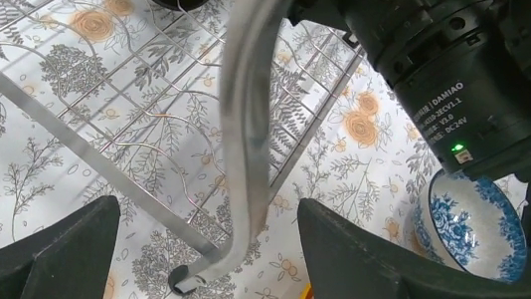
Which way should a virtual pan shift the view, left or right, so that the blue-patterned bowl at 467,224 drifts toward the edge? left
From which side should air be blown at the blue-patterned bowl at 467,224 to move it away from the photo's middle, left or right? left
